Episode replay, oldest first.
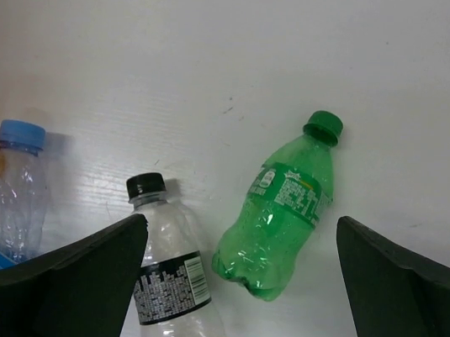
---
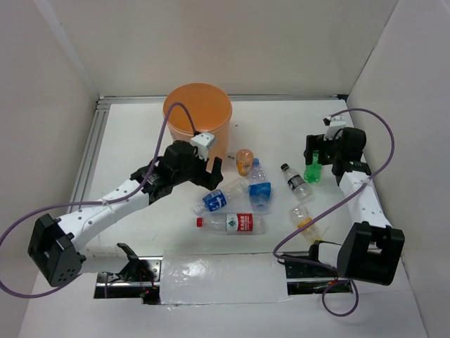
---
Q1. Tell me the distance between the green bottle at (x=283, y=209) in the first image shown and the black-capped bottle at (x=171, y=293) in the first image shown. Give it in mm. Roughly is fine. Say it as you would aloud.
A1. ninety-nine millimetres

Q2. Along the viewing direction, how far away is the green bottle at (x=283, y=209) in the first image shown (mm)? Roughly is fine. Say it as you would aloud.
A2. two hundred thirty-seven millimetres

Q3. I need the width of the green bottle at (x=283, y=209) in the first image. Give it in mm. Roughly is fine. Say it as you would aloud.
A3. fifty-eight millimetres

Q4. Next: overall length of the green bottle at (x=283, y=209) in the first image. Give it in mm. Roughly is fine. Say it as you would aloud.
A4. one hundred fifty-six millimetres

